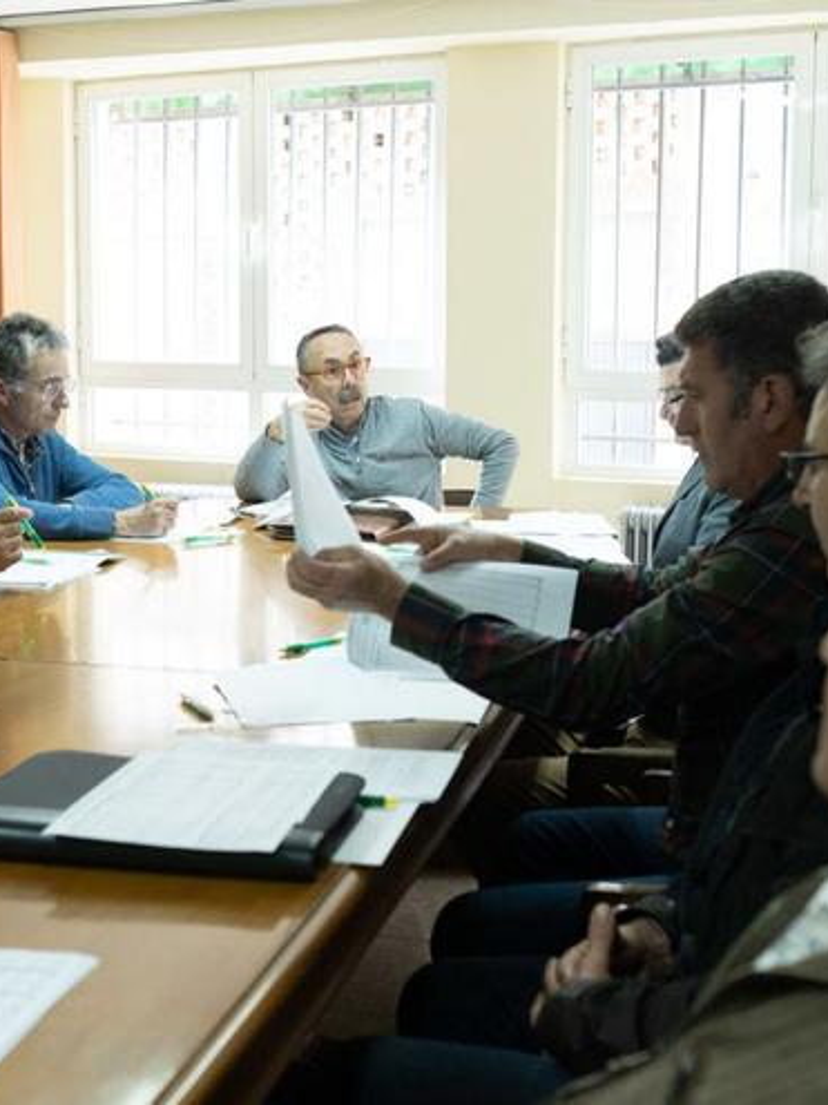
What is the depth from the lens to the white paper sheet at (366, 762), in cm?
186.7
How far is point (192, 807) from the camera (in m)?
1.643
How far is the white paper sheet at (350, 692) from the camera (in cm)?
222.7
